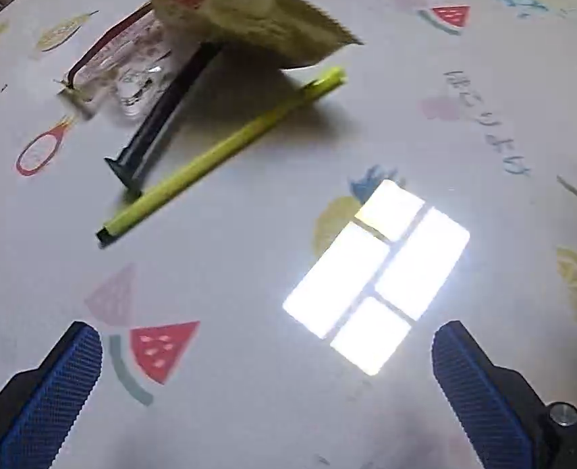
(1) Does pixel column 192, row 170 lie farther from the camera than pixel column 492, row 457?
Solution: yes
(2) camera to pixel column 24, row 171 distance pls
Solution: approx. 0.237 m
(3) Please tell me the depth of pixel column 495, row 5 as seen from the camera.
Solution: approx. 0.262 m
